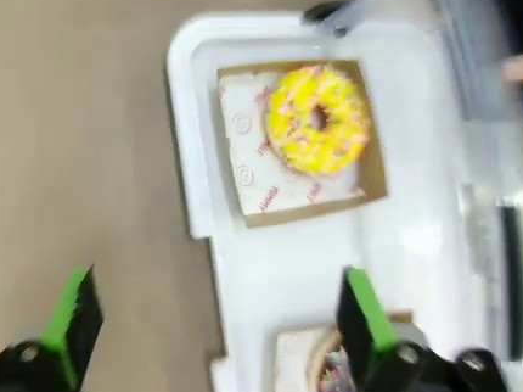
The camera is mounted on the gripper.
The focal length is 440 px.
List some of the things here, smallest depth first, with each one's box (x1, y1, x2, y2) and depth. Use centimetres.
yellow frosted donut: [266, 66, 370, 175], 36.6 cm
cardboard box: [218, 61, 387, 228], 37.1 cm

